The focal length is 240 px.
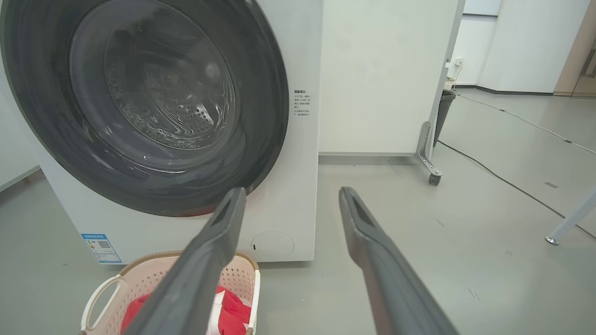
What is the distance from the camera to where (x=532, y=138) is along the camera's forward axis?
1.66 m

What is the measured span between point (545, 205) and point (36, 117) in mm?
1583

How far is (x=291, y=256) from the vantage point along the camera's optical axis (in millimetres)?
620

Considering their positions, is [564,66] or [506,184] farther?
[564,66]

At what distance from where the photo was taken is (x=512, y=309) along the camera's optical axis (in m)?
0.52

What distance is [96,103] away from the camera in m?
0.46

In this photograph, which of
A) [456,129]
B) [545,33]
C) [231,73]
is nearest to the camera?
[231,73]

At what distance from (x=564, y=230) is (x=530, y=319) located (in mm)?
422

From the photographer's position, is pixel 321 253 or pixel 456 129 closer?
pixel 321 253

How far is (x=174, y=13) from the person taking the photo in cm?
39.0

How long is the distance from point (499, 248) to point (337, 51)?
887 millimetres

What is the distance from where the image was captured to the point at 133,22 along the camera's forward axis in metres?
0.41

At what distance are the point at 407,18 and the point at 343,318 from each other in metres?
1.04

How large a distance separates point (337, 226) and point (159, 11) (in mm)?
714

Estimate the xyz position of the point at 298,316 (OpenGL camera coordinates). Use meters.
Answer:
(0.001, -0.344, -0.523)

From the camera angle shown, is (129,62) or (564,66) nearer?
(129,62)

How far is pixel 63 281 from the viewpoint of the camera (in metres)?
0.62

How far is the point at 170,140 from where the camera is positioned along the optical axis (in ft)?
1.68

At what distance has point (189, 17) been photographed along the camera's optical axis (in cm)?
38.8

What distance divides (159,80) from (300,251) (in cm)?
50.0

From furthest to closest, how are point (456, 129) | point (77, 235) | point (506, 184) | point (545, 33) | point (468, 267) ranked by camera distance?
point (545, 33), point (456, 129), point (506, 184), point (77, 235), point (468, 267)

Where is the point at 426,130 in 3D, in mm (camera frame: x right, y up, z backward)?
(598, 170, -1115)

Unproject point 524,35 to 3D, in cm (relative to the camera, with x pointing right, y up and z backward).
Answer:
(303.5, 178.1, -316.0)
